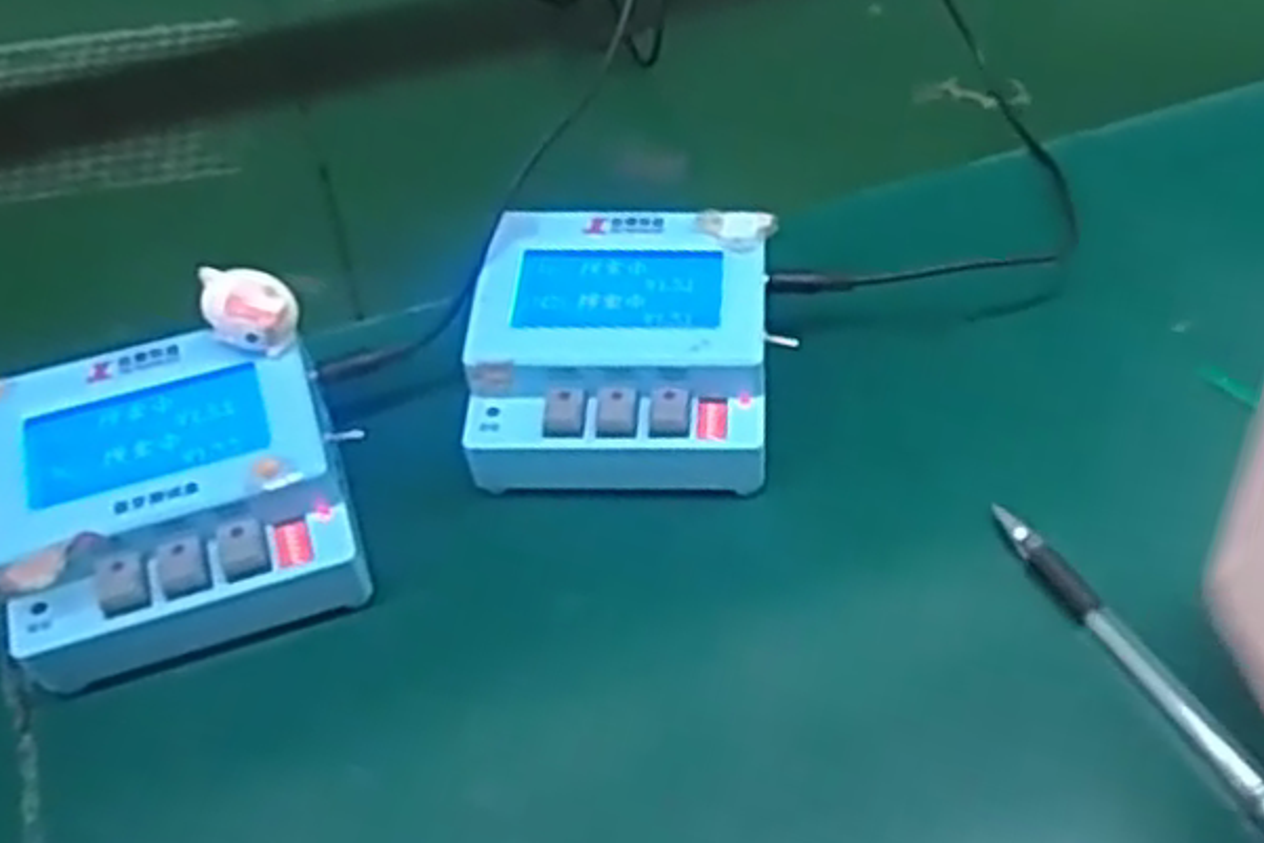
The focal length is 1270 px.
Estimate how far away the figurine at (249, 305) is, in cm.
42.0
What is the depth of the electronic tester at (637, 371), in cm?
45.8
